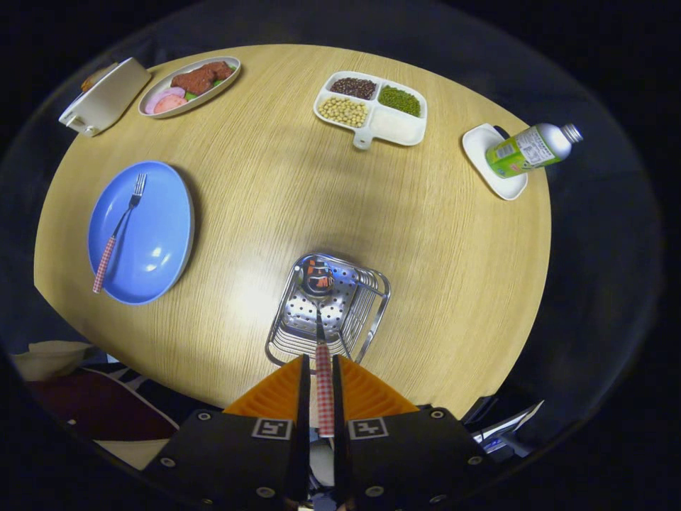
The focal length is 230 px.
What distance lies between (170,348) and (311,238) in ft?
0.847

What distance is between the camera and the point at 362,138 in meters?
0.246

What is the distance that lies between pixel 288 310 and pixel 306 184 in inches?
6.49

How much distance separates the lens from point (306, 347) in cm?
24.6

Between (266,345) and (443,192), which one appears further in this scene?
(443,192)

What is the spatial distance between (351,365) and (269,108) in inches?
13.85

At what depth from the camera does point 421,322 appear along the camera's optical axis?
272 mm

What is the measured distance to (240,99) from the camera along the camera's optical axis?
246 mm

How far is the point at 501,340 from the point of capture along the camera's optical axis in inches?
11.52

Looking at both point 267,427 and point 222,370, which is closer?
point 267,427

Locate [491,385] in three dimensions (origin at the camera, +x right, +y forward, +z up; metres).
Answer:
(0.290, 0.296, -0.268)

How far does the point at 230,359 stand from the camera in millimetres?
241

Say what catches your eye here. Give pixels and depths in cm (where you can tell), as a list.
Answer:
- wire cutlery holder (373, 313)
- green bottle (528, 149)
- blue plate (157, 234): 22.5 cm
- white box (106, 95)
- small white dish (508, 187): 28.4 cm
- spoon (320, 333)

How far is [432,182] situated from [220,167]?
271mm

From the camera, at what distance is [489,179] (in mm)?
280

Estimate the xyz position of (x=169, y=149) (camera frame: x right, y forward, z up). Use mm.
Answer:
(-240, 231, 181)

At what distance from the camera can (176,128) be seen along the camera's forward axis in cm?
23.2

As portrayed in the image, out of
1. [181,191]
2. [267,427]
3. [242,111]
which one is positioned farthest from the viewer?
[242,111]
